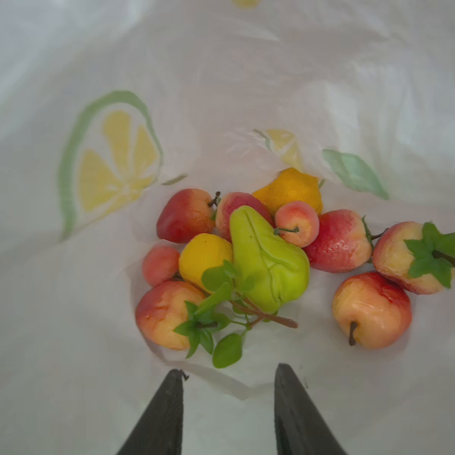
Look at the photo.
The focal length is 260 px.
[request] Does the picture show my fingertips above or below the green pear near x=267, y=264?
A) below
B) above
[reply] A
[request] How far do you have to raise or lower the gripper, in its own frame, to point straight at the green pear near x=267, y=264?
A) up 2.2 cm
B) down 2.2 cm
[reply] B
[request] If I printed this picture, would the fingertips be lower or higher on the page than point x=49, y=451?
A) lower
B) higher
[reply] B
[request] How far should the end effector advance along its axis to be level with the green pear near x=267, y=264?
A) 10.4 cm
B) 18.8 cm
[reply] A
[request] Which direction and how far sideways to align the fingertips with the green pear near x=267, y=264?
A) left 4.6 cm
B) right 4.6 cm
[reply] B
